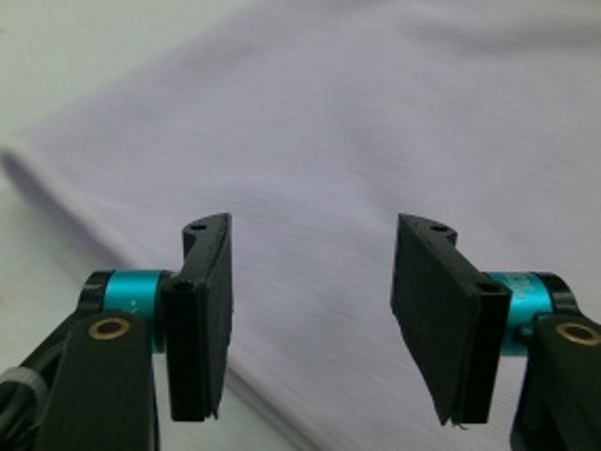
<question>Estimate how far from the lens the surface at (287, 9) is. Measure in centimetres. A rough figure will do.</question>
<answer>Looks like 29 centimetres.</answer>
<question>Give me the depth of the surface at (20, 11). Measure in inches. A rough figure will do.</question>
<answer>Looks like 11 inches.</answer>
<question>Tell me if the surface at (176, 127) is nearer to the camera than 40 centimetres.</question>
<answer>Yes.</answer>
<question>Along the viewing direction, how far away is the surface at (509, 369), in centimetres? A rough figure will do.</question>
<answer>16 centimetres, roughly.</answer>
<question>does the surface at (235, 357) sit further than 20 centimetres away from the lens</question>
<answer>No.</answer>
